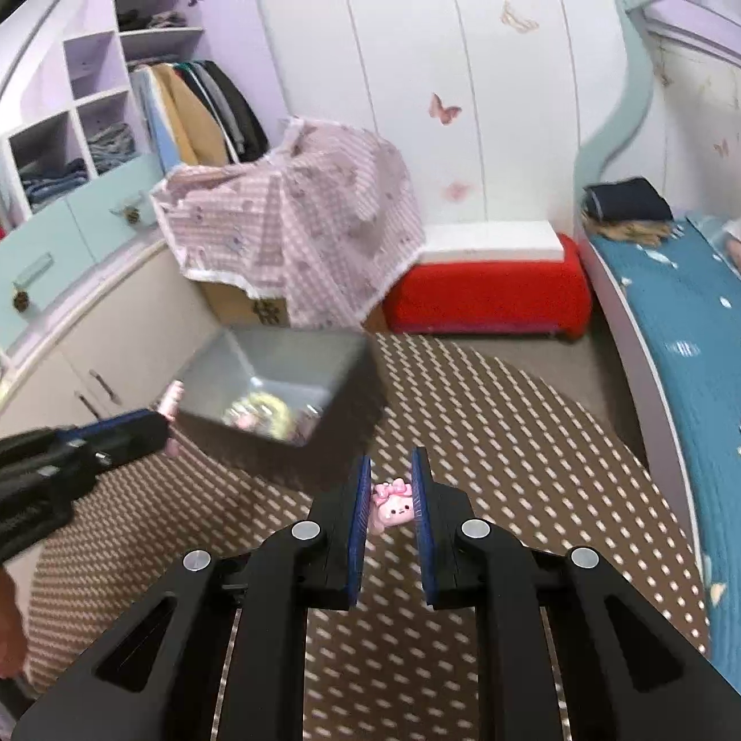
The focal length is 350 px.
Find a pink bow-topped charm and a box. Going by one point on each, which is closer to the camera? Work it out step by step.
Pink bow-topped charm: pixel (394, 507), depth ≈ 12.0 cm
Box: pixel (359, 371), depth ≈ 22.0 cm
Comparison: 12.0 < 22.0
Closer: pink bow-topped charm
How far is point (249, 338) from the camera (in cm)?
27.5
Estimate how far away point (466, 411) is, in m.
0.251
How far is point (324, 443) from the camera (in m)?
0.187
